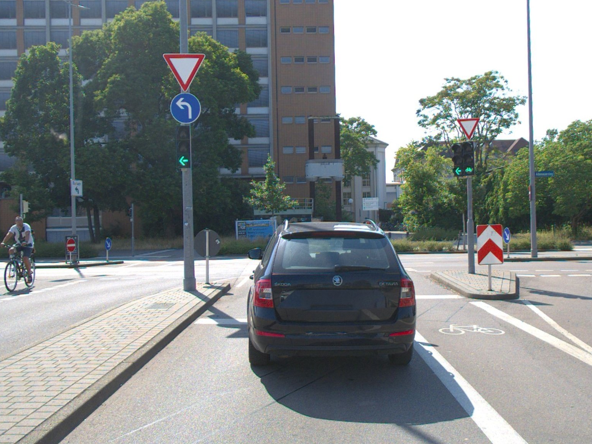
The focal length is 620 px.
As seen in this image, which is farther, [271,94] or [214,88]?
[271,94]

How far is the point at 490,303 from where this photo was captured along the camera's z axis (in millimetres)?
11066

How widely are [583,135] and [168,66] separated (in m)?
37.9

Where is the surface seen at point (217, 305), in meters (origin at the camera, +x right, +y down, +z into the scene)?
(-1.42, 1.43, 11.26)

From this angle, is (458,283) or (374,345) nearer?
(374,345)

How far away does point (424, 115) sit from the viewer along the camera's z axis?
6654 centimetres

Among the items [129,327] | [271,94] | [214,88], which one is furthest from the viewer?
[271,94]

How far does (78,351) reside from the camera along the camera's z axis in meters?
6.84

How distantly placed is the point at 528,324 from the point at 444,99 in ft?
205

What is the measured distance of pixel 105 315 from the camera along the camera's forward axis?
9269mm

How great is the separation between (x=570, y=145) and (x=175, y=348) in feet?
134

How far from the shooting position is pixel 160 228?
6220cm

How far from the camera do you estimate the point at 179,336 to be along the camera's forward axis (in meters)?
8.08

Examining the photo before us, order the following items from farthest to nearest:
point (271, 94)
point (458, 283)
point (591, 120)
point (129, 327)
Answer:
1. point (271, 94)
2. point (591, 120)
3. point (458, 283)
4. point (129, 327)

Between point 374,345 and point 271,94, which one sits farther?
point 271,94

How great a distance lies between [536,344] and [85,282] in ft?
43.3

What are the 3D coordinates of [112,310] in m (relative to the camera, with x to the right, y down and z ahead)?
(-2.86, 1.32, 9.80)

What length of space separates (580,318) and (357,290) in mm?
5501

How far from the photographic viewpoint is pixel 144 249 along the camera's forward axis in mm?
49533

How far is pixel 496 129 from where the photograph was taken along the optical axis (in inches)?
2515

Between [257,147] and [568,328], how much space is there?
71.1 meters

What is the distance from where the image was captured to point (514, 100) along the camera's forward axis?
219 feet

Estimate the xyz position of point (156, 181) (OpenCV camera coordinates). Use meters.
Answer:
(-11.12, -3.05, 49.94)
